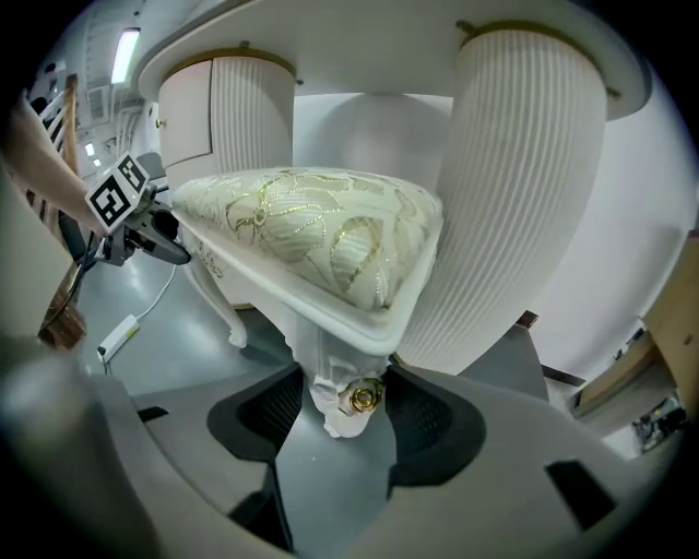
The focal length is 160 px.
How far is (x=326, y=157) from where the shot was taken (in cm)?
55.1

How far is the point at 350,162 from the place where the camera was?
57.0cm

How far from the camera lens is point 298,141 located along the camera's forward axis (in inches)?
18.07
